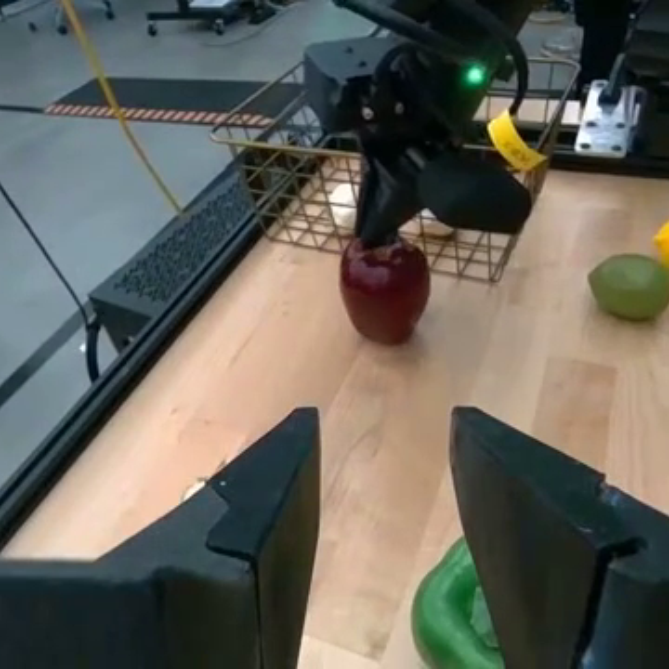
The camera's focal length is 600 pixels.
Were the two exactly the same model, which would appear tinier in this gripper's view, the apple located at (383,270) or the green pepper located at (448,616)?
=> The apple
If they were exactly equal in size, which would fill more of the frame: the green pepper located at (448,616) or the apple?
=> The green pepper
